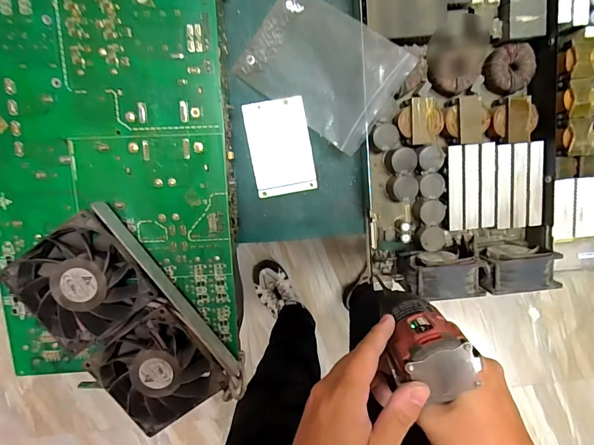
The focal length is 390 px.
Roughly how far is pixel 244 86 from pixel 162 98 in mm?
130

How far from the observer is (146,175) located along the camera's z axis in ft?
1.15

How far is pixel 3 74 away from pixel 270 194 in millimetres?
272

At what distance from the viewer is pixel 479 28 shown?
43.0 cm

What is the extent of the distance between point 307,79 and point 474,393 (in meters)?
0.34

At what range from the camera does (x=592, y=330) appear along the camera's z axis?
4.322 feet

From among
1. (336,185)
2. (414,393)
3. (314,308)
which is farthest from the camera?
(314,308)

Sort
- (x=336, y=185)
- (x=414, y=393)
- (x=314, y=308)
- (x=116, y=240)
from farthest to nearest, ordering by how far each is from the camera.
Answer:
1. (x=314, y=308)
2. (x=336, y=185)
3. (x=116, y=240)
4. (x=414, y=393)

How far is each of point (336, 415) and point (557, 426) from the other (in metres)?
1.52

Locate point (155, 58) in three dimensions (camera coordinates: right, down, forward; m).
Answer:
(-0.121, -0.140, 0.334)

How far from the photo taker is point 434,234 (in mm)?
457

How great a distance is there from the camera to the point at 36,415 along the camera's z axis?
1.28m

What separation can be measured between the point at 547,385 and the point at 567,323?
0.24m

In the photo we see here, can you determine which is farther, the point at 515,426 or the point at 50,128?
the point at 50,128

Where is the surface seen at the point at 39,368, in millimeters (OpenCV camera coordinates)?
(-247, 141, 376)

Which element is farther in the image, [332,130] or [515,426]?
[332,130]

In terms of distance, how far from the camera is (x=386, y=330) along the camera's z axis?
0.33 meters

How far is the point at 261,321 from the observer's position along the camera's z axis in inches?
50.47

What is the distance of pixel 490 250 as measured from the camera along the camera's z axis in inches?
18.15

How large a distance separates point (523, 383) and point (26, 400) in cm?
167.6

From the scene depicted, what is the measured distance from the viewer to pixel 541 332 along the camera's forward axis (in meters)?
1.32

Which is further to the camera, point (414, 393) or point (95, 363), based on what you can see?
point (95, 363)

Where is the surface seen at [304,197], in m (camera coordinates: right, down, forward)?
(0.009, -0.031, 0.476)
